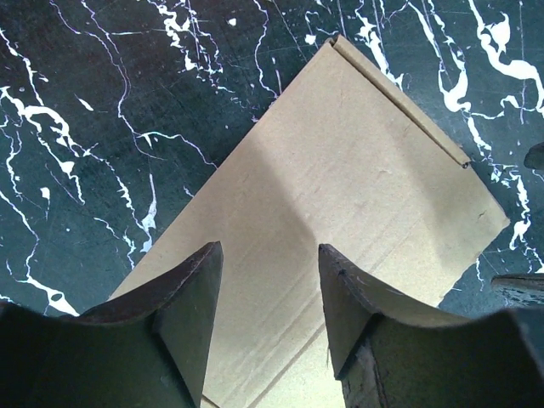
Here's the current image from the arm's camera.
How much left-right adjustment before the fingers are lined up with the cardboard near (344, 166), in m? Close to 0.036 m right.
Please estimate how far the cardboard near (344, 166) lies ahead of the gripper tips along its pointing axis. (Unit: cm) Approximately 3.6 cm.
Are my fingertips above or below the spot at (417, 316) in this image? In the image, the fingertips are above the spot at (417, 316).
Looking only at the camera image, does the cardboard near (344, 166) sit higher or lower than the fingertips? In the camera image, the cardboard near (344, 166) appears higher than the fingertips.
